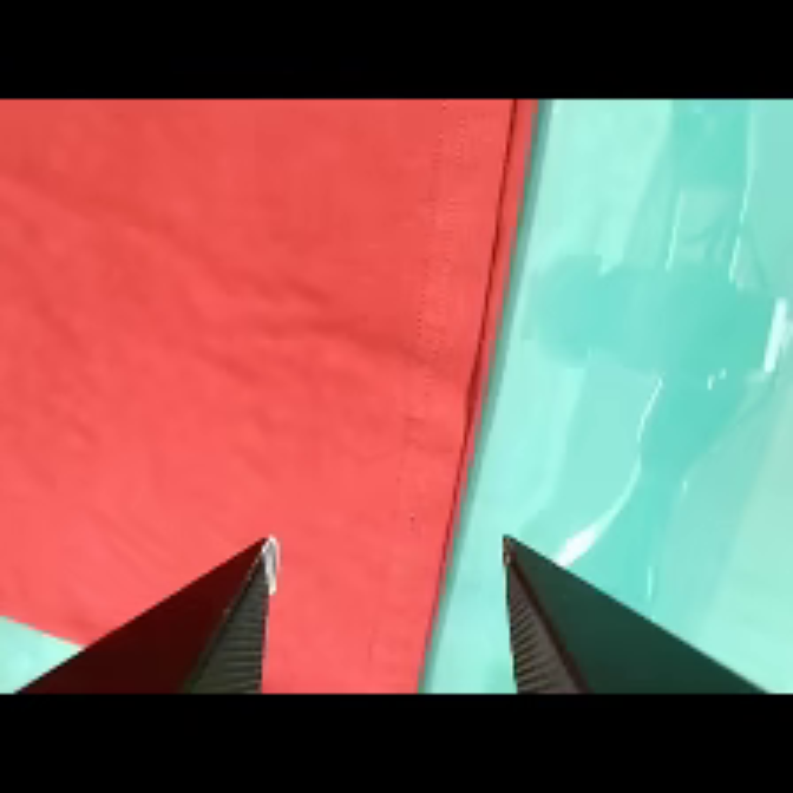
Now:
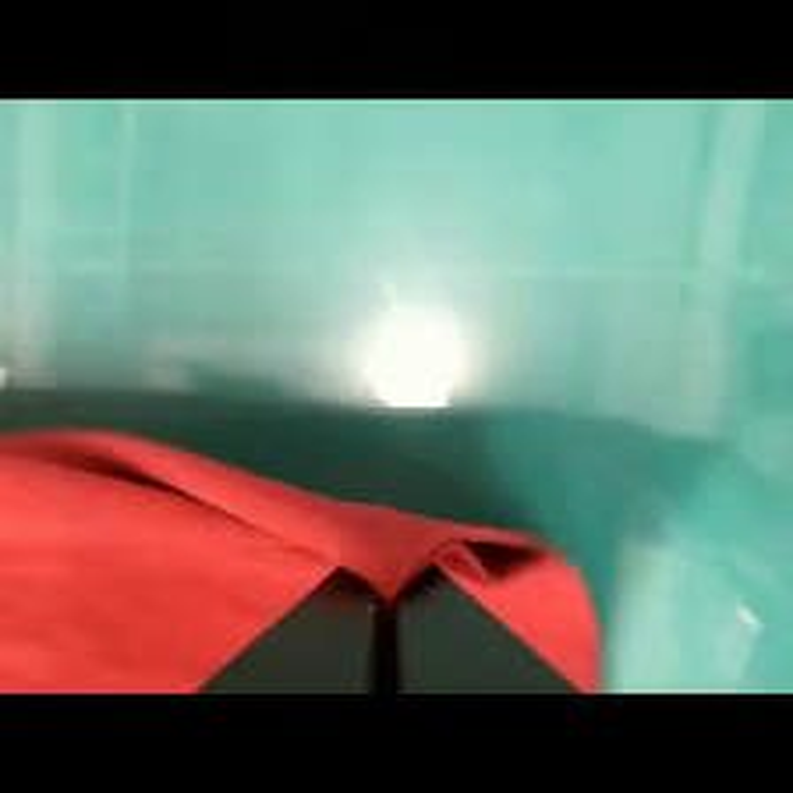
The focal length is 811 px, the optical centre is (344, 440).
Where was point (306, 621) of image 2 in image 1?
on the gripper
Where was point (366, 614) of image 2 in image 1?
on the gripper
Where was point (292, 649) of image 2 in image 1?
on the gripper
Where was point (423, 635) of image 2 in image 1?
on the gripper
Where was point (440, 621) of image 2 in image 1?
on the gripper
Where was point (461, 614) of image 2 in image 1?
on the gripper
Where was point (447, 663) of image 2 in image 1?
on the gripper
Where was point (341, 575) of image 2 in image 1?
on the gripper
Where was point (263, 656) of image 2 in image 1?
on the gripper
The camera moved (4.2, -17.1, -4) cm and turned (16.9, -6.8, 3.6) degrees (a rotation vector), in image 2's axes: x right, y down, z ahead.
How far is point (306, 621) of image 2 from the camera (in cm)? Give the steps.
Match in image 1: it moves with the camera, so can't triangulate
Depth ≈ 12.6 cm
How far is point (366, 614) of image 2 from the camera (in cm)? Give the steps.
Match in image 1: it moves with the camera, so can't triangulate
Depth ≈ 13.0 cm
